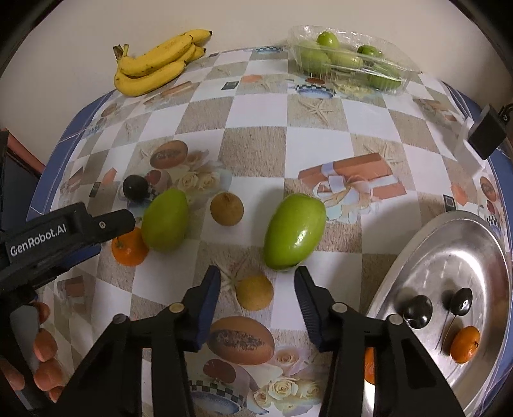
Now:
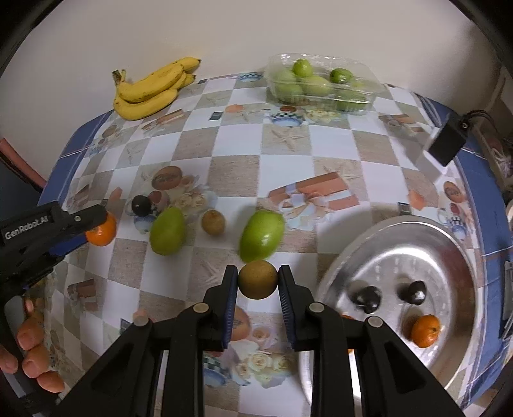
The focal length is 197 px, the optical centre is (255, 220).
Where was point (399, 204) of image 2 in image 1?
[444, 197]
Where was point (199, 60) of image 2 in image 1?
[210, 32]
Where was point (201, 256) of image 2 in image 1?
[210, 254]
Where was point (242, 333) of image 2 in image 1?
[263, 355]
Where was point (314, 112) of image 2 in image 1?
[345, 86]
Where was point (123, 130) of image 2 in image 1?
[123, 107]
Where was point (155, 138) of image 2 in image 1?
[158, 112]
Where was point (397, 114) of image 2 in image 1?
[430, 100]
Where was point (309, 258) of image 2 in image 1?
[353, 259]
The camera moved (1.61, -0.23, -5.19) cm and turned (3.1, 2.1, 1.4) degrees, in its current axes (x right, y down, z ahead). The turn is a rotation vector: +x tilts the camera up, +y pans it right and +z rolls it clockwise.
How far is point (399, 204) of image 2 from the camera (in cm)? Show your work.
In image 1: (444, 197)
Lens distortion: too large to triangulate
Estimated depth ~ 19.2 cm
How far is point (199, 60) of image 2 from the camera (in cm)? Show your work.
In image 1: (210, 32)
Lens distortion: too large to triangulate
Estimated depth ~ 30.8 cm
